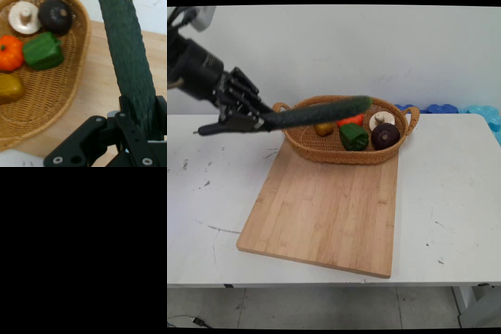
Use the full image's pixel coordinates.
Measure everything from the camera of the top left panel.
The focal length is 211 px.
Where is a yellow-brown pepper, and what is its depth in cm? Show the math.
Pixel: (7, 88)
Opposite edges: (10, 74), (10, 102)
Span in the image = 102 - 74 = 28 px
Real span ≈ 6.4 cm
Distance from the camera = focal length × real span / span in the image = 211 × 6.4 / 28 = 48.2 cm
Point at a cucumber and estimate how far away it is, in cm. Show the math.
Pixel: (130, 66)
Opposite edges: (115, 73), (149, 65)
Span in the image = √((149 - 115)² + (73 - 65)²) = 35 px
Real span ≈ 3.2 cm
Distance from the camera = focal length × real span / span in the image = 211 × 3.2 / 35 = 19.3 cm
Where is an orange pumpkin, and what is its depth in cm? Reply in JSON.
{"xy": [9, 52], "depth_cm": 46.6}
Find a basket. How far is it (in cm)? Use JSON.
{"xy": [41, 101], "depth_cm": 47.8}
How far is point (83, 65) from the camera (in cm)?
43.0
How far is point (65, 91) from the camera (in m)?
0.48
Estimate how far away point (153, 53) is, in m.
0.52
